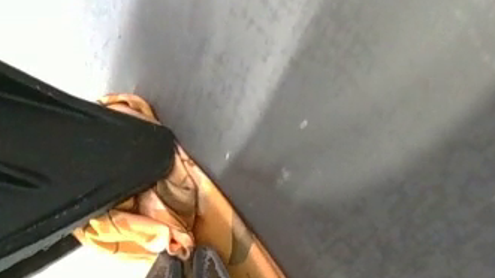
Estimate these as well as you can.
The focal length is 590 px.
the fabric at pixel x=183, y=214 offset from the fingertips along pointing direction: 0.4 in.
